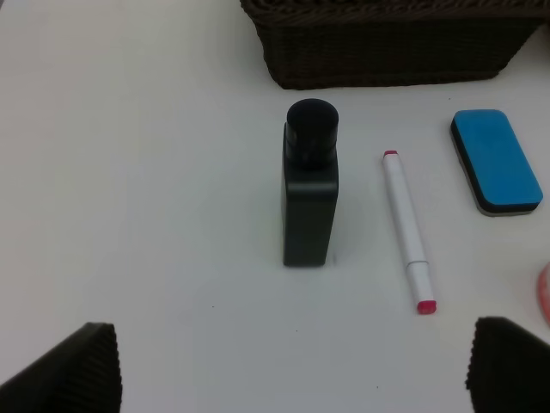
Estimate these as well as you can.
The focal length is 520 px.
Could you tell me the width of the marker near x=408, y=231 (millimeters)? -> Approx. 17 millimeters.
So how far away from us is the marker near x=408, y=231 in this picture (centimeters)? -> Approx. 42.1 centimeters.
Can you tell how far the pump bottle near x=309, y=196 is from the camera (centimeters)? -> Approx. 33.3 centimeters.
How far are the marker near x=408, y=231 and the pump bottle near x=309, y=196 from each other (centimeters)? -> Approx. 12.4 centimeters.
